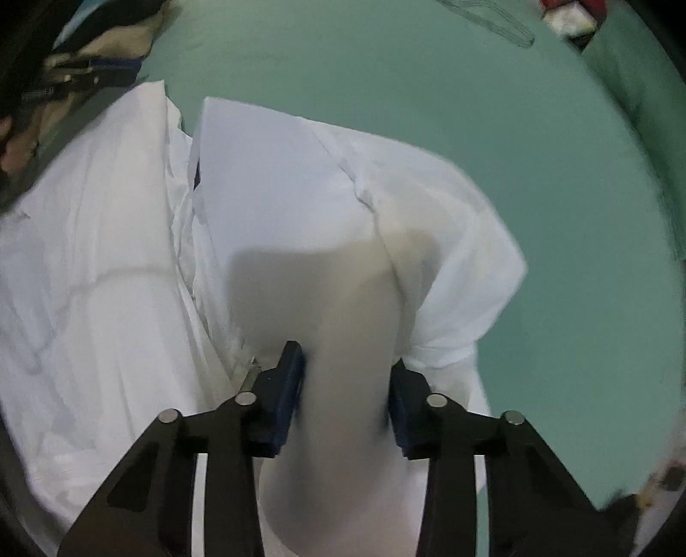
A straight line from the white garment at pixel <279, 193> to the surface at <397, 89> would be 4.0 inches long.
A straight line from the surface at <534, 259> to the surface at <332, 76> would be 6.4 inches long.
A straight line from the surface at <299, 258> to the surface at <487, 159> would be 4.8 inches long.
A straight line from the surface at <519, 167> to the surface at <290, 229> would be 5.7 inches long.
